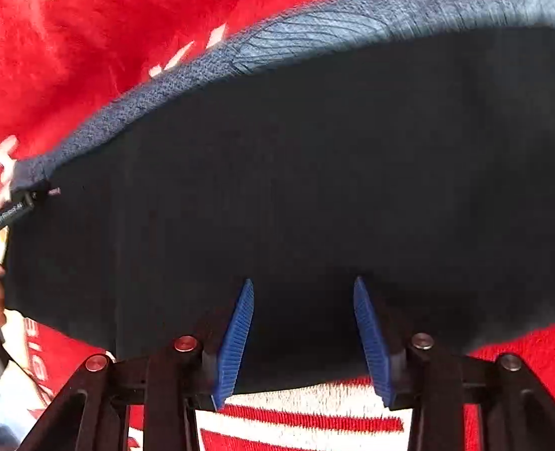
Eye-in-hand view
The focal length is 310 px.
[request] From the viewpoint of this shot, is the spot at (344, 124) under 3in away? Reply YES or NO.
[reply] NO.
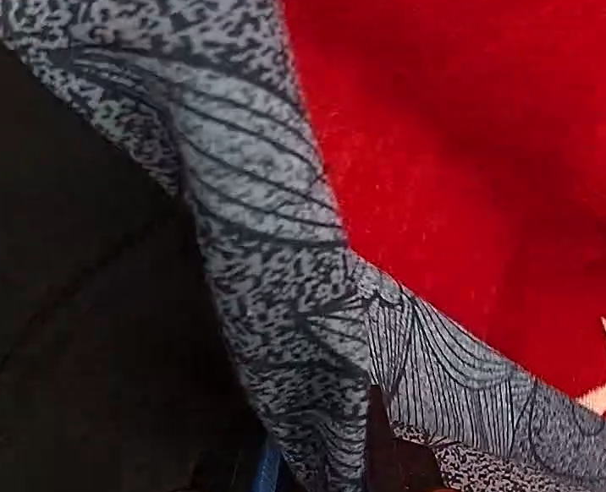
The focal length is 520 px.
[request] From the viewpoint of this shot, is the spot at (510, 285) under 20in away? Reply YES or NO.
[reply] YES.
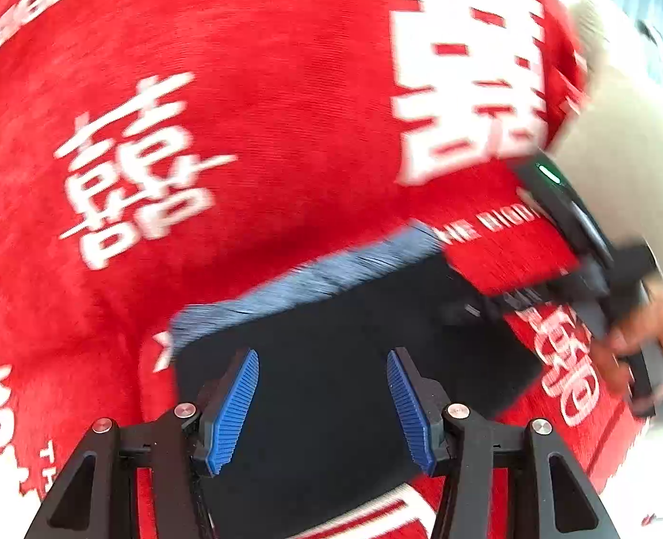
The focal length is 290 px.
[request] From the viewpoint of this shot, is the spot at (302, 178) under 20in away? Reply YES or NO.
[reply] YES.
